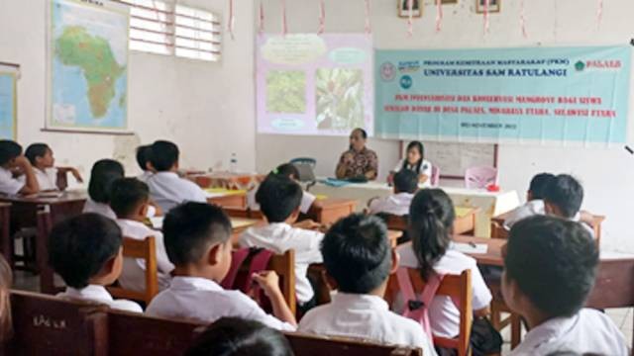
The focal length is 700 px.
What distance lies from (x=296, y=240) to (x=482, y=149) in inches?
175

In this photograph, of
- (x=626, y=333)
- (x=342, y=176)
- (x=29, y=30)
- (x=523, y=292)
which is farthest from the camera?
(x=342, y=176)

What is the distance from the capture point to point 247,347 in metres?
0.80

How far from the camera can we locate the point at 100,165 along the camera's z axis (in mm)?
3869

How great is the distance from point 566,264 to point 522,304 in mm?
124

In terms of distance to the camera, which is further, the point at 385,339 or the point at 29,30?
the point at 29,30

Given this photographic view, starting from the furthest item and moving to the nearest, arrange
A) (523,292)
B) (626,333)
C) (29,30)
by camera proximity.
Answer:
(29,30)
(626,333)
(523,292)

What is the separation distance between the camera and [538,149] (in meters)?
6.59

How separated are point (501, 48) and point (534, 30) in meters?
0.33

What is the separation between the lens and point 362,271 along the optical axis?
1785 millimetres

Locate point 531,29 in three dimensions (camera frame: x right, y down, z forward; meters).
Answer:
(1.99, -1.38, 6.49)

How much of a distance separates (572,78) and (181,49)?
147 inches

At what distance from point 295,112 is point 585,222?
448 cm

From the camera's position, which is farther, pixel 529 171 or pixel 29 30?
pixel 529 171

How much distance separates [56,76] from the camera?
18.7 feet

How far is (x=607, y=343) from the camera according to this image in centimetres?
159

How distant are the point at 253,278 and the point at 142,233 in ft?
2.92

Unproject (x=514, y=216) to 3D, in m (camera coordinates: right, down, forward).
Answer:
(1.01, 0.19, 3.57)

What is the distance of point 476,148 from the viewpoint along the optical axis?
269 inches

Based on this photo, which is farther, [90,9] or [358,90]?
[358,90]

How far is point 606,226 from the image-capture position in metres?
6.42

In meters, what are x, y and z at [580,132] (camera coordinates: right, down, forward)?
(2.39, -0.42, 6.36)

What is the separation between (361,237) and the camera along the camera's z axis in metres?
1.85
